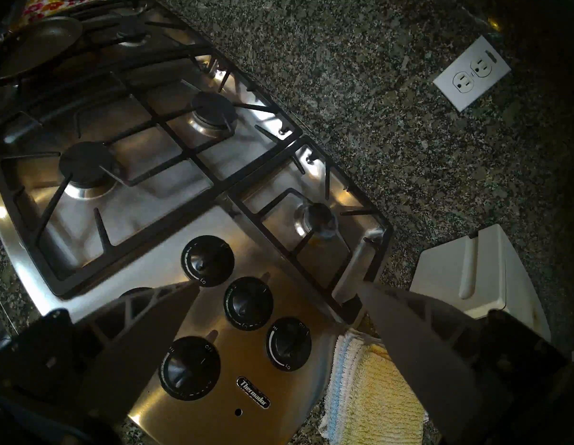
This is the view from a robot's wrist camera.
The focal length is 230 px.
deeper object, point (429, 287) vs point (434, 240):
point (434, 240)
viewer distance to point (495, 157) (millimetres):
345
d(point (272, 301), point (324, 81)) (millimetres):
427
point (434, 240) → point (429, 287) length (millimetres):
138
